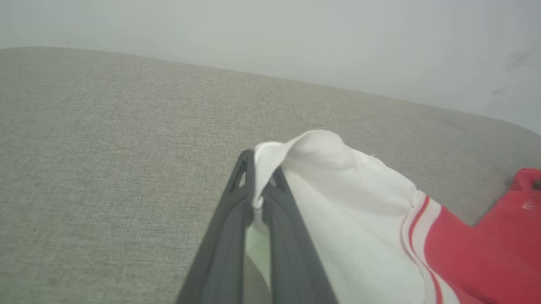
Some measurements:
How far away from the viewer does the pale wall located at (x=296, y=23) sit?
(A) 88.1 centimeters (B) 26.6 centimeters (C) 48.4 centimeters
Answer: (C) 48.4 centimeters
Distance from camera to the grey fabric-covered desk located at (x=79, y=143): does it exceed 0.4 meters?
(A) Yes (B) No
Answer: (B) No
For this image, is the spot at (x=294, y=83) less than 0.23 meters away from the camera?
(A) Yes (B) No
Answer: (B) No
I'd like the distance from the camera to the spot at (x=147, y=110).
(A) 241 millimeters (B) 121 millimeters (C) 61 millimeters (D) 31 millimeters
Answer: (A) 241 millimeters
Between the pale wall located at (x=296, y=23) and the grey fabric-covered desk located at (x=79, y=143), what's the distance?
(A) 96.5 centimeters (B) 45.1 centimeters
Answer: (B) 45.1 centimeters
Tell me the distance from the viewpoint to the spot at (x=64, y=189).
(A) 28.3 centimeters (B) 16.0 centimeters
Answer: (B) 16.0 centimeters
